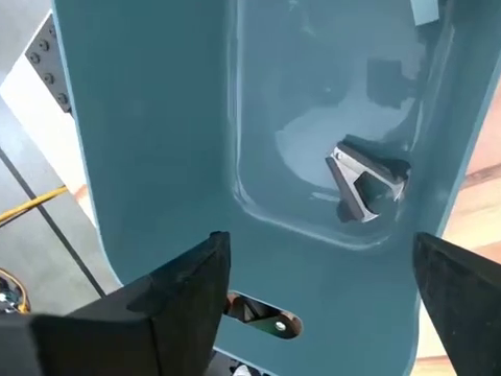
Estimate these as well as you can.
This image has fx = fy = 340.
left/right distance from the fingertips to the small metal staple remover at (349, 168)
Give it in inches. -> 1.1 in to the right
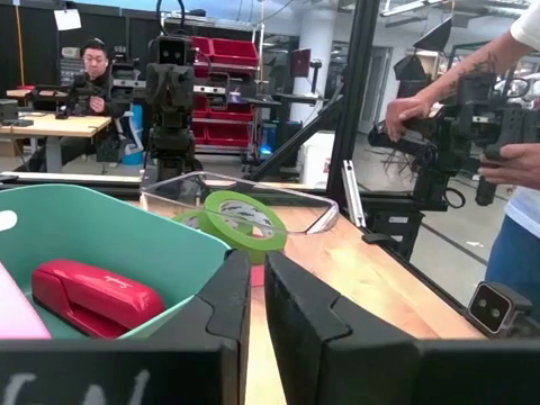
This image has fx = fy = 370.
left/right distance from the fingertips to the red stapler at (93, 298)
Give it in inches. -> 5.2 in to the left
